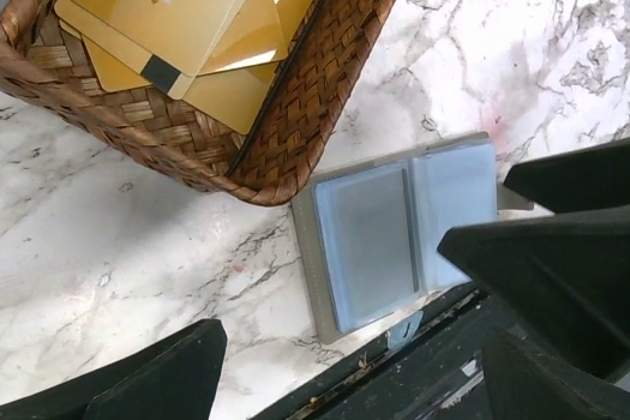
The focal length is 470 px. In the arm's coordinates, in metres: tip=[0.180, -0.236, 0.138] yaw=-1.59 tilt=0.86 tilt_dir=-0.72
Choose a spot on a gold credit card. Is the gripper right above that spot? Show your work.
Gold credit card: at (177, 21)
Going straight down, the gripper lands at: (212, 264)
Error right in the picture ≈ -0.010 m
Error up in the picture ≈ 0.112 m
Picture right, in the arm's axes = (cos(yaw), sin(yaw)) = (cos(-1.59), sin(-1.59)) = (-0.019, -1.000)
Picture up, in the arm's axes = (-sin(yaw), cos(yaw)) = (1.000, -0.019)
Move = error right × picture right + error up × picture up = -0.010 × (-0.019, -1.000) + 0.112 × (1.000, -0.019) = (0.112, 0.008) m
New position = tip + move = (0.180, -0.236) + (0.112, 0.008) = (0.292, -0.228) m
Length of the move = √(0.112² + 0.008²) = 0.112 m
Lined up (within 0.02 m)? 0.112 ≥ 0.02, so no
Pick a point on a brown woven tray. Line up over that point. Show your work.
Brown woven tray: at (355, 9)
Going straight down, the gripper lands at: (212, 264)
Error right in the picture ≈ 0.053 m
Error up in the picture ≈ 0.117 m
Picture right, in the arm's axes = (cos(yaw), sin(yaw)) = (cos(-1.59), sin(-1.59)) = (-0.019, -1.000)
Picture up, in the arm's axes = (-sin(yaw), cos(yaw)) = (1.000, -0.019)
Move = error right × picture right + error up × picture up = 0.053 × (-0.019, -1.000) + 0.117 × (1.000, -0.019) = (0.116, -0.055) m
New position = tip + move = (0.180, -0.236) + (0.116, -0.055) = (0.296, -0.291) m
Length of the move = √(0.116² + (-0.055)²) = 0.128 m
Already lined up (within 0.02 m)? 0.128 ≥ 0.02, so no
